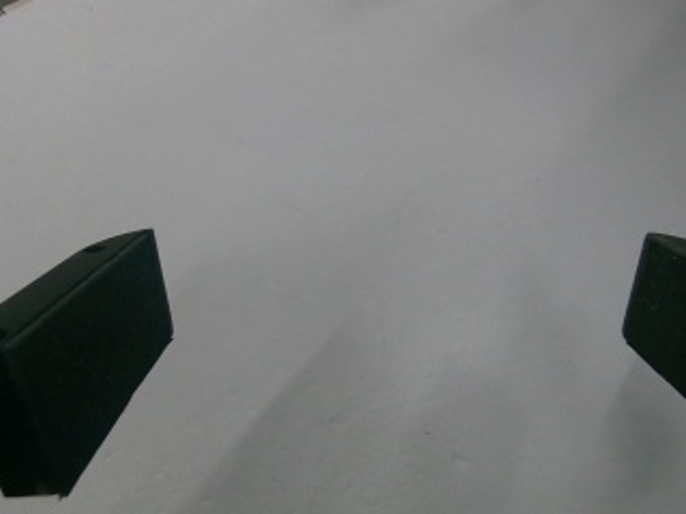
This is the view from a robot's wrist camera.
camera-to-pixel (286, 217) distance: 16.9 centimetres
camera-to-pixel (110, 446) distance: 12.9 centimetres
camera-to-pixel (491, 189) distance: 16.1 centimetres
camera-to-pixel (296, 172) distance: 18.2 centimetres
